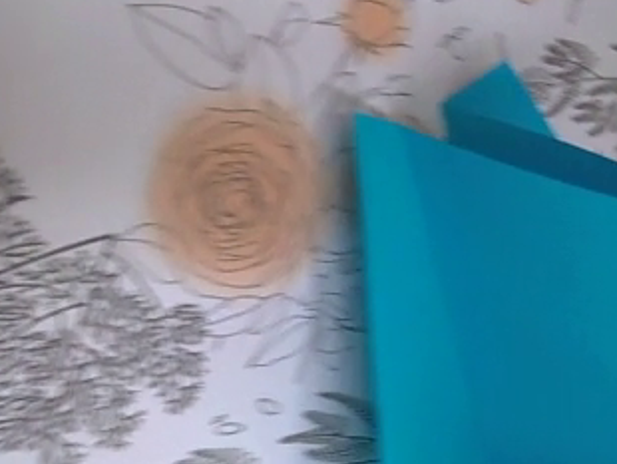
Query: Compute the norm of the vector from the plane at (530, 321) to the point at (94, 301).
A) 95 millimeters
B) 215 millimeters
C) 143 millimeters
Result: A
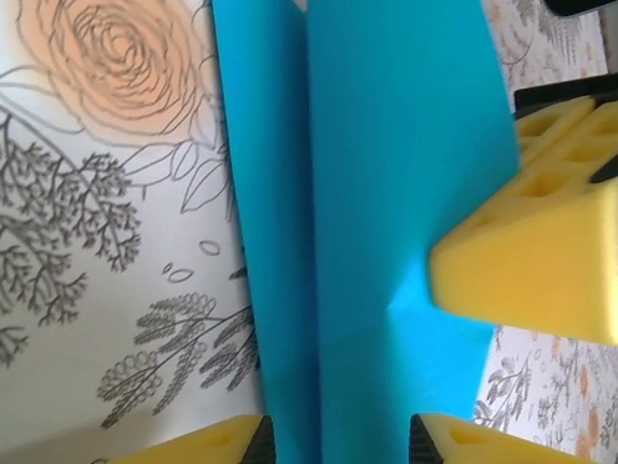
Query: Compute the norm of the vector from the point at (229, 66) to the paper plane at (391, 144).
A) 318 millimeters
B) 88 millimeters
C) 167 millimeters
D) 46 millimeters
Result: D
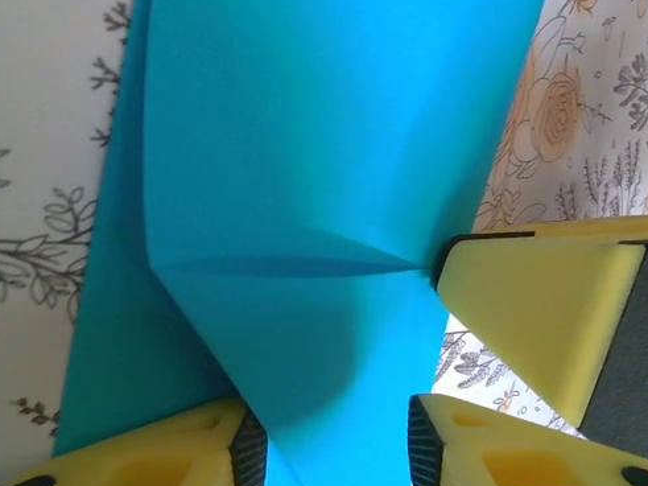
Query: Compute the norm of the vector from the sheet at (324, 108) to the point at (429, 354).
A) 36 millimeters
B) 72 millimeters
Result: B
